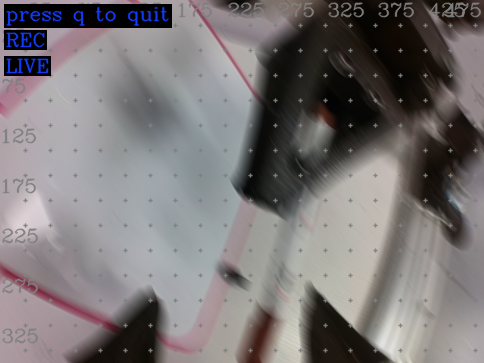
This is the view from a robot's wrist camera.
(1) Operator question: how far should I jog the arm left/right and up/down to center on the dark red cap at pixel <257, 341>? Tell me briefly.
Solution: 1.0 cm right and 3.0 cm down.
